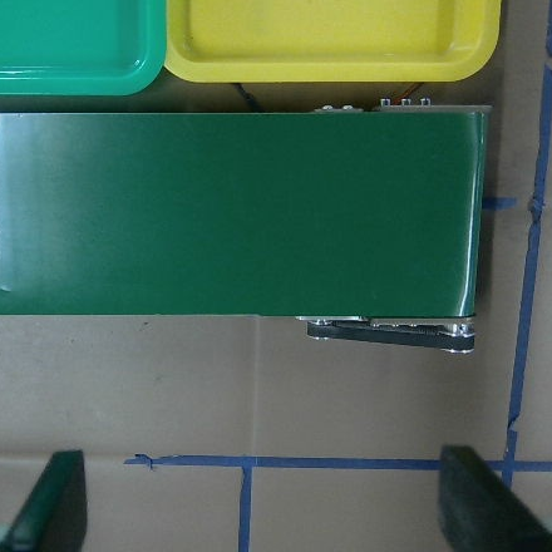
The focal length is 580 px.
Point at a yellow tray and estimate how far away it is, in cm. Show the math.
Pixel: (256, 15)
Edge pixels: (168, 15), (498, 15)
Apparent span = 498 - 168 = 330 px
Actual span ~ 25.1 cm
Distance = focal length * actual span / apparent span = 580 * 25.1 / 330 = 44.1 cm
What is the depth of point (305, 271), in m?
0.428
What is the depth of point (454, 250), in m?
0.424
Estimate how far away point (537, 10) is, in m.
0.462
